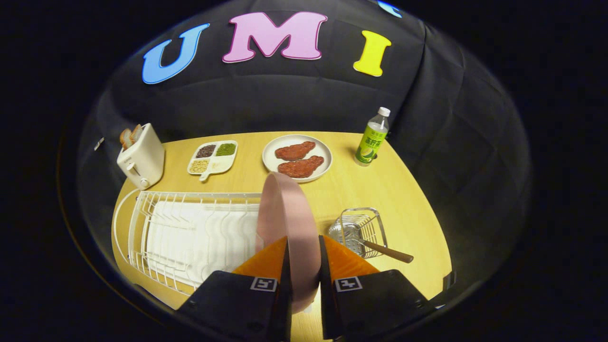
> Of the spoon at <375, 247> and the bare table at <403, 190>, which is a longer way from the camera? Return JSON.
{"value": "bare table"}
> Need to know the nearer one: the spot at <403, 266> or the spot at <227, 143>. Return JSON.
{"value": "spot at <403, 266>"}
> Any idea how far the bare table at <403, 190> is from the spoon at <375, 247>, in mm? Return JSON.
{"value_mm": 276}
> camera to the spot at <383, 79> distance pls
(Unit: mm) Return JSON.
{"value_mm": 496}
> Need depth of the spot at <318, 141> from the camera. (Unit: mm) Return JSON.
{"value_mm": 461}
> For my depth test, please say which of the spot at <326, 138> and the spot at <234, 200> is the farther object. Return JSON.
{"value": "spot at <326, 138>"}
> Along the viewing direction, how far away is the spot at <213, 123>, in mm? Return JSON.
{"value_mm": 487}
> How far is it from the spot at <213, 123> over to the spot at <403, 266>, in mm? Return JSON.
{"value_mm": 781}
